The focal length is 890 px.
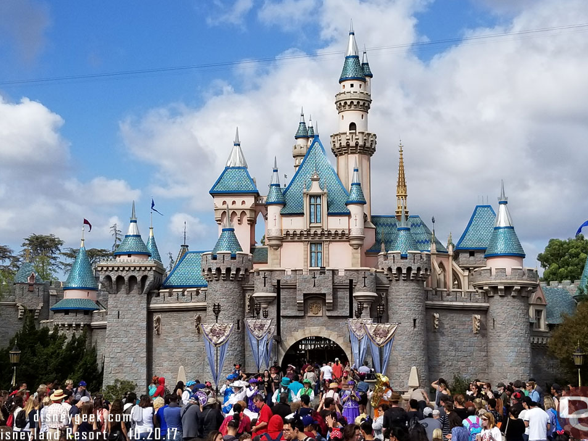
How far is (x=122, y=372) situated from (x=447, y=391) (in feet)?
85.6

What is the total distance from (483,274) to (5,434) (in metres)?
34.0

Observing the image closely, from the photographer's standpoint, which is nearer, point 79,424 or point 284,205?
point 79,424

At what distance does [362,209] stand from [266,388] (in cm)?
2233

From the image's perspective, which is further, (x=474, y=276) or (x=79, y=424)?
(x=474, y=276)

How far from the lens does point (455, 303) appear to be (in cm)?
4143

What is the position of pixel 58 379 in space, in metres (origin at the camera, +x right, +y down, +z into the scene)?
(-10.54, 7.09, 39.76)

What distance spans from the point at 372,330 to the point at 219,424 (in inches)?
864

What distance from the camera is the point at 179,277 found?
44899 millimetres

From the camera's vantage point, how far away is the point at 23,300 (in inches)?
1877

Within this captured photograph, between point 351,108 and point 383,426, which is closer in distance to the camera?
point 383,426

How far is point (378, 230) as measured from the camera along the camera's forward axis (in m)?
45.4

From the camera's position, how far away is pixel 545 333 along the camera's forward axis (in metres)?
44.5

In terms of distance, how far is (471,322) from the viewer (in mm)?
41646

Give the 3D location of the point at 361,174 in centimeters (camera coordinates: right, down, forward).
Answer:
(352, -240, 4590)

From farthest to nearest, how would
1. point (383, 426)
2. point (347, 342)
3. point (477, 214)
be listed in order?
point (477, 214) → point (347, 342) → point (383, 426)

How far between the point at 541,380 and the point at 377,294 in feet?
33.1

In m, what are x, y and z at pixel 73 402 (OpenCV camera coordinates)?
(-4.03, 3.32, 16.21)

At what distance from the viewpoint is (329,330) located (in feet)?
130

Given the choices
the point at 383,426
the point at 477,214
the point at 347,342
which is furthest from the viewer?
the point at 477,214

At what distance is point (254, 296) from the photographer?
39746mm

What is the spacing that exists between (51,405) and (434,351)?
91.1 feet

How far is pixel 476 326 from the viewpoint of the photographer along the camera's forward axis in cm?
4143
